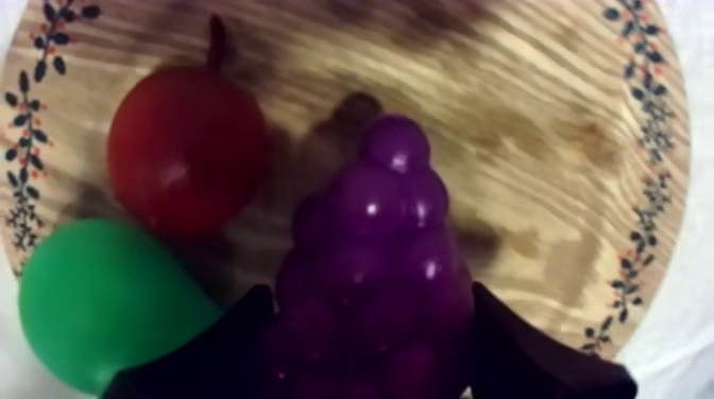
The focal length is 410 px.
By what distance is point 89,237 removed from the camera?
0.110 meters

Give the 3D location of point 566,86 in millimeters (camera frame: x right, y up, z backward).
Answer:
(80, 44, -137)

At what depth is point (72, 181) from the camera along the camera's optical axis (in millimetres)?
138

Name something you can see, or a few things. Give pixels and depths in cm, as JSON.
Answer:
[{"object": "green pear", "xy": [100, 302], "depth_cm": 10.2}, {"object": "round wooden board", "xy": [531, 127], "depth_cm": 14.5}, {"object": "small red fruit", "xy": [187, 150], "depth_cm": 9.8}]

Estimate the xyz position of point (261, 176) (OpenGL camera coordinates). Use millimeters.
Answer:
(-27, 8, -116)

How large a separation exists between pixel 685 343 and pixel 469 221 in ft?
0.708

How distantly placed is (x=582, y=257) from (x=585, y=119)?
64 mm

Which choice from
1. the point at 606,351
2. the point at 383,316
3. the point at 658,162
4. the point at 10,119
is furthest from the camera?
the point at 606,351

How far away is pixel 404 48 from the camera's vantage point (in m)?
0.133

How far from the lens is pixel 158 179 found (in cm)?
9.9

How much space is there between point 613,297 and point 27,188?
0.277m

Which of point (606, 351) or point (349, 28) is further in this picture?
point (606, 351)

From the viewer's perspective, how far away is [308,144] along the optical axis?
0.144 meters

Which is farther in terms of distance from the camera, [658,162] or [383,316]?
[658,162]

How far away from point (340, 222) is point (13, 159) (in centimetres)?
14.5

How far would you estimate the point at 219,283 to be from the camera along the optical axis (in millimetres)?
162

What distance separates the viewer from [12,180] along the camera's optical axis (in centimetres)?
13.1

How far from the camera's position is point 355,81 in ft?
0.449
